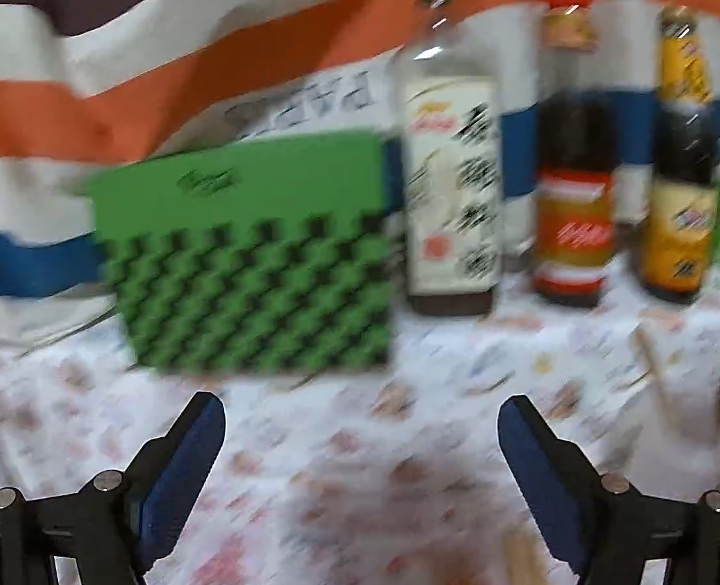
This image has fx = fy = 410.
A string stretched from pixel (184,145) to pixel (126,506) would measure 30.2 cm.
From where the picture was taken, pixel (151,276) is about 21.5 cm away.
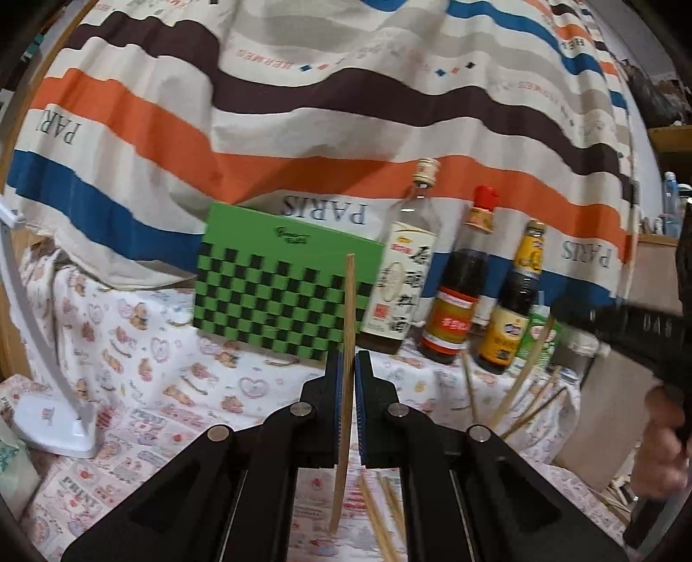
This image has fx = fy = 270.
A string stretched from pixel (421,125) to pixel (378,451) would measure 43.1 cm.
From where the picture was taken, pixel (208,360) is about 27.9 cm away.
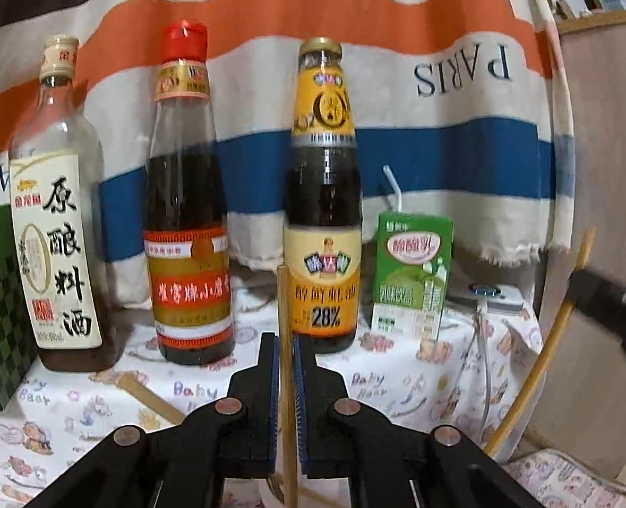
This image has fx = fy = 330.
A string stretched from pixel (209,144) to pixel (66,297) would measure 15.0 cm.
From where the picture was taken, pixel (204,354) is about 22.4 cm away.
